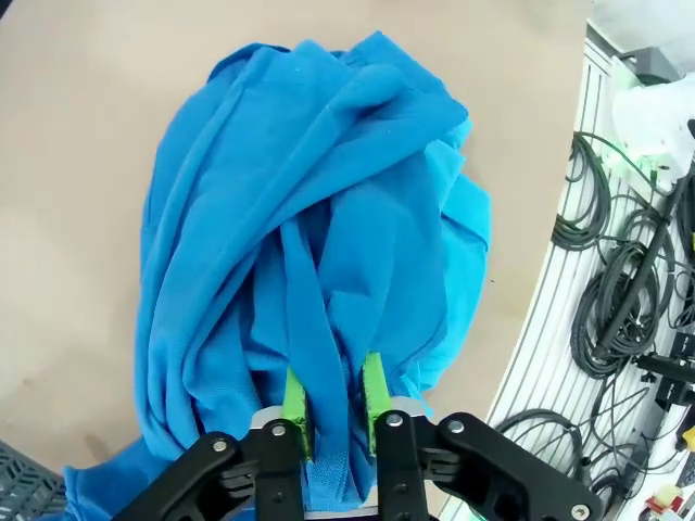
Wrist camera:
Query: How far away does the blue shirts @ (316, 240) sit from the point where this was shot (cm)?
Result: Around 16.8cm.
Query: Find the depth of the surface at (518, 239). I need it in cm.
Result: Around 34.3cm.
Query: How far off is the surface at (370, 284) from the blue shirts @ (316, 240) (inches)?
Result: Around 1.2in.
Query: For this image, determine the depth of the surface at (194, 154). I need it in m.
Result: Around 0.204m.
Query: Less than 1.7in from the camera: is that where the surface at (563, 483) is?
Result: No.
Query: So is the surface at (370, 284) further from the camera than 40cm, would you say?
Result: No.
